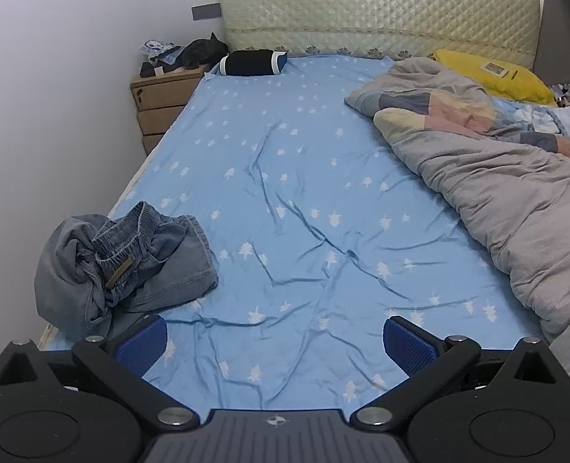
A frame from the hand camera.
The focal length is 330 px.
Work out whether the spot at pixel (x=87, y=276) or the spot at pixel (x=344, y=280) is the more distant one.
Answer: the spot at pixel (x=344, y=280)
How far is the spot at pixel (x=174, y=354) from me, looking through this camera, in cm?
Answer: 51.3 cm
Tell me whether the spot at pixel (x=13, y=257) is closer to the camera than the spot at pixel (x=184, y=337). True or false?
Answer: false
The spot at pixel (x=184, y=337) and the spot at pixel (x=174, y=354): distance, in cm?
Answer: 3.5 cm
